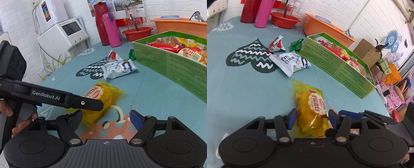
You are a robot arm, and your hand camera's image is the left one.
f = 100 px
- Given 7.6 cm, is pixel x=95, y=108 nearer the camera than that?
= Nope
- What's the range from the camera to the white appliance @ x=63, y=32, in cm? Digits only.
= 64.3
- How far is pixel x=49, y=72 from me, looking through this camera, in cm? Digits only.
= 98.9
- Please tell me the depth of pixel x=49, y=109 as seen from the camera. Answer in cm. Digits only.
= 26.5
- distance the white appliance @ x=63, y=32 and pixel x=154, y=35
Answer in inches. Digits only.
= 23.9
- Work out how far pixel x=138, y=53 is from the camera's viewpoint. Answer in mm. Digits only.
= 292
